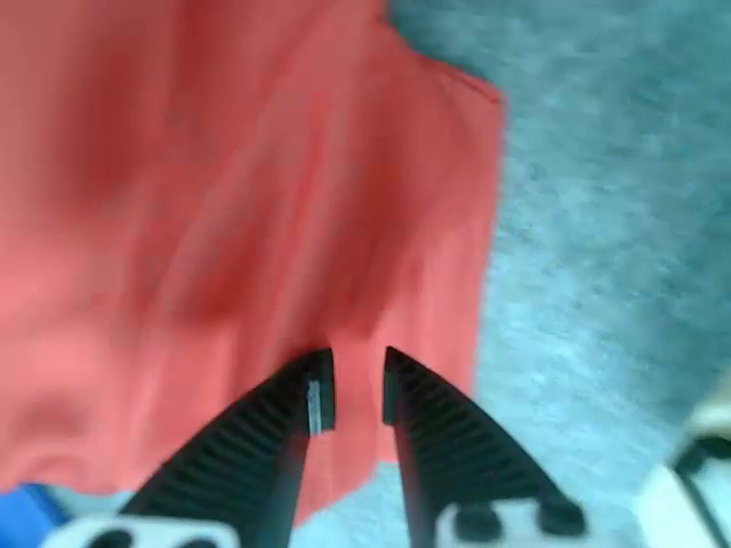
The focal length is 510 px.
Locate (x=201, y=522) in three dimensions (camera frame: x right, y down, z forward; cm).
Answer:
(-2.5, 3.8, 7.9)

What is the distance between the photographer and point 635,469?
16.8 cm

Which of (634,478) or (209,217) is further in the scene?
(634,478)

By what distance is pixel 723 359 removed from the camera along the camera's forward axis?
155mm

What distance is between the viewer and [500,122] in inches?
4.88

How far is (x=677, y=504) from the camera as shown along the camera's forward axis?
0.175 metres

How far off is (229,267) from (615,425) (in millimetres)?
126

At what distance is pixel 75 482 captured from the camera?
0.143m

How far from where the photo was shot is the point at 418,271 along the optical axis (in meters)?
0.131

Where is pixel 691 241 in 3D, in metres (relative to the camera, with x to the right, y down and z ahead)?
(0.089, -0.009, 0.140)

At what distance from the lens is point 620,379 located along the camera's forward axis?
0.509 feet

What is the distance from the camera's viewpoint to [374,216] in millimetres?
126

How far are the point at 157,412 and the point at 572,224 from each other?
122 mm

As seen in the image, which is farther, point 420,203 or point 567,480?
point 567,480

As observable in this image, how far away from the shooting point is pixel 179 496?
8.3cm

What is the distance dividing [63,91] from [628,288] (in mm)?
149

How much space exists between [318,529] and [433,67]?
14.6 cm

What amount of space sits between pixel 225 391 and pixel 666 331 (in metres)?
0.127

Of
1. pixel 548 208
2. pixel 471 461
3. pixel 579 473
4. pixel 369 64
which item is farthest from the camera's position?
pixel 579 473

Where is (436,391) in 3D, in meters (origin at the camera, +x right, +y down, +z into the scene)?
(0.016, 0.025, 0.112)

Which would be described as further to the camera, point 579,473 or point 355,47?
point 579,473

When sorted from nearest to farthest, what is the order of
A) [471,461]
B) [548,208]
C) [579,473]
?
1. [471,461]
2. [548,208]
3. [579,473]

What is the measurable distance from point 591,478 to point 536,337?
0.190 ft
